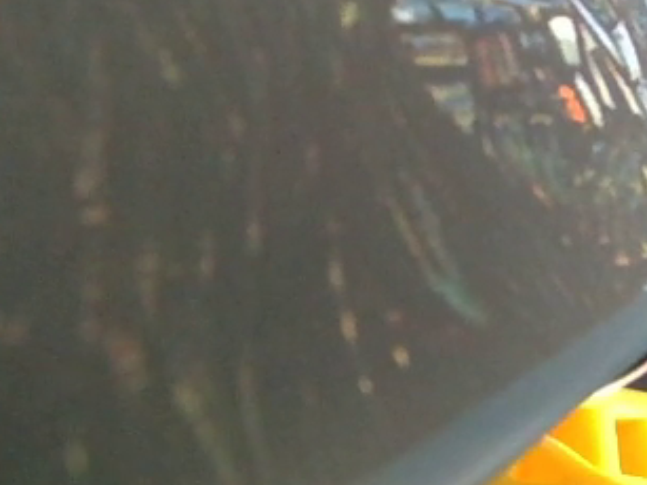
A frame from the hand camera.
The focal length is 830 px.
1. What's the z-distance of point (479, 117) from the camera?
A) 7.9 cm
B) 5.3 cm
B) 5.3 cm
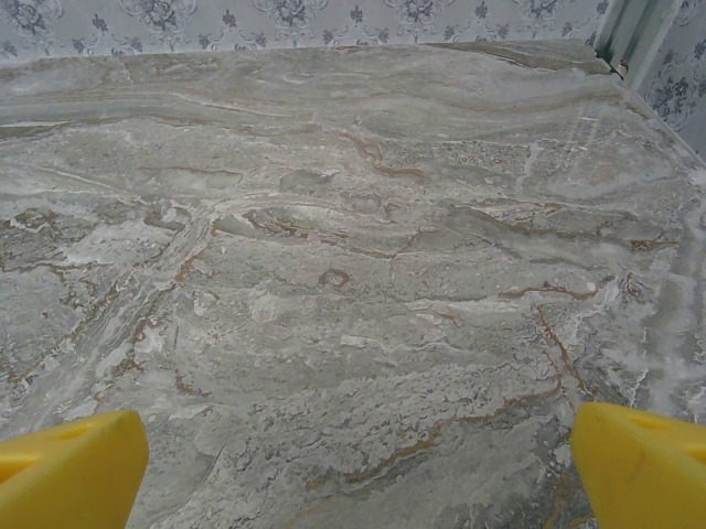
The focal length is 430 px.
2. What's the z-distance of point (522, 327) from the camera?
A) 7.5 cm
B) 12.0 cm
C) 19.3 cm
C) 19.3 cm
